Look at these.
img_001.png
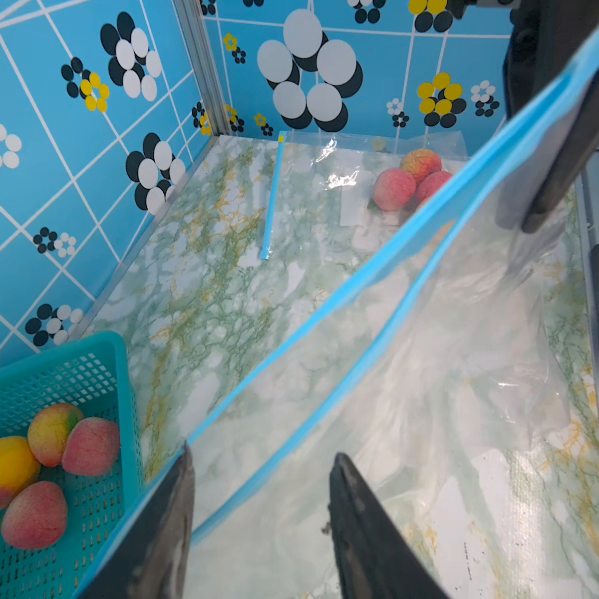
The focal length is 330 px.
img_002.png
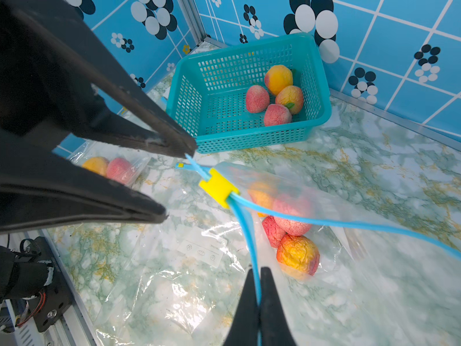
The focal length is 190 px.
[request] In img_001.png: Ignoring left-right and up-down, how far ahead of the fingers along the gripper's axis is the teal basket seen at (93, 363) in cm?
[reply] About 29.6 centimeters
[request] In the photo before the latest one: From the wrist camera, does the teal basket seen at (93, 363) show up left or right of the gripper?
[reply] Left
